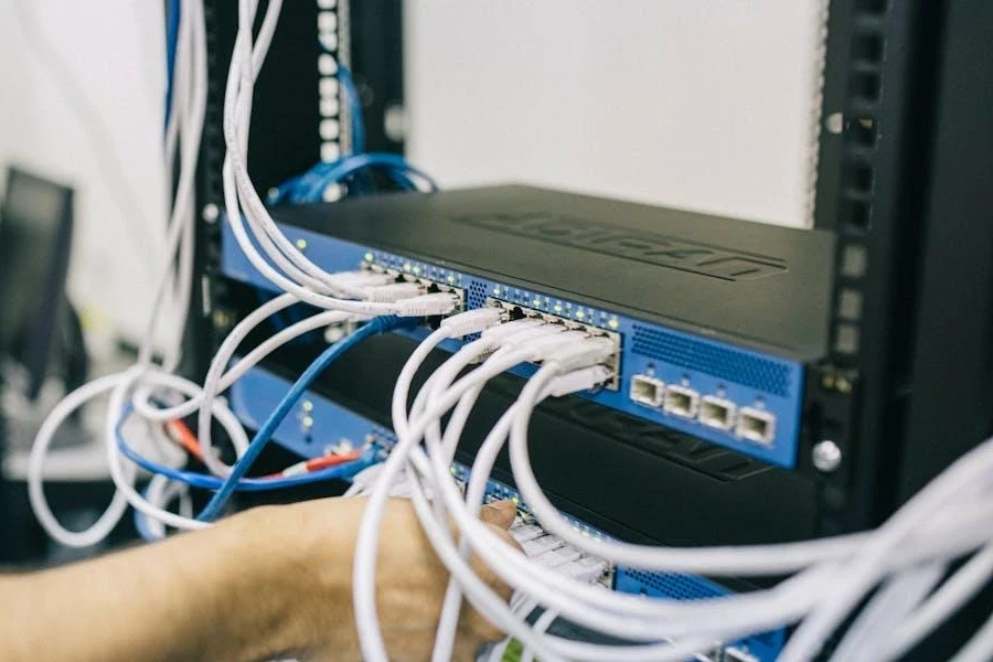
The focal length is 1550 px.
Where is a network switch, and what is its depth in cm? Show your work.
Pixel: (615, 292)
Endpoints: (226, 231), (822, 354)
Apparent size = sqrt((822 - 226)^2 + (354 - 231)^2) = 609 px
Physical size ≈ 36.3 cm
Distance from the camera = focal length * physical size / apparent size = 1550 * 36.3 / 609 = 92.4 cm
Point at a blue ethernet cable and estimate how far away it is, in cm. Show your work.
Pixel: (242, 482)
Endpoints: (120, 451), (374, 462)
Apparent size = sqrt((374 - 120)^2 + (462 - 451)^2) = 254 px
Physical size ≈ 16.4 cm
Distance from the camera = focal length * physical size / apparent size = 1550 * 16.4 / 254 = 100.1 cm
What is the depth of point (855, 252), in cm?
74.4
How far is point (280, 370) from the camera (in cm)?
116.6
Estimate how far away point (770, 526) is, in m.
0.85
